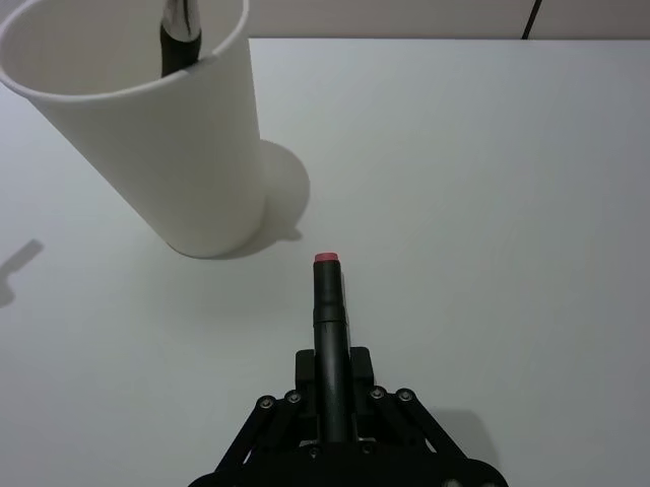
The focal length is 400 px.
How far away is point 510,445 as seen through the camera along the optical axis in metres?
0.176

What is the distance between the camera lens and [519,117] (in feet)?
0.891

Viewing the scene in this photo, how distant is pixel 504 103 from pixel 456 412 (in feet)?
0.690

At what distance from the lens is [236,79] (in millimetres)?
146

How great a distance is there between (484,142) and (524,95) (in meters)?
0.058

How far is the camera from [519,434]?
178 millimetres

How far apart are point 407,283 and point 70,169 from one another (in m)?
0.228

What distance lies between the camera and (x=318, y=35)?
0.324 m

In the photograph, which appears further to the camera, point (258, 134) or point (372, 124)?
point (372, 124)

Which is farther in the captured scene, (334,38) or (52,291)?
(334,38)

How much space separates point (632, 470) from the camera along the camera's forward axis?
169mm

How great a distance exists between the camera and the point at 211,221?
7.56 inches

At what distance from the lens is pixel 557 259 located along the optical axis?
8.64 inches

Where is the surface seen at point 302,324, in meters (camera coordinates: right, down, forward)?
(-0.011, 0.042, 0.208)

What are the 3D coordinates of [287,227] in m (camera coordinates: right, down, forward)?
(-0.021, -0.010, 0.235)

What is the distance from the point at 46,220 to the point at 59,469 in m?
0.142

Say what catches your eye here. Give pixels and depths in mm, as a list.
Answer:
- white paper cup (164, 131): 135 mm
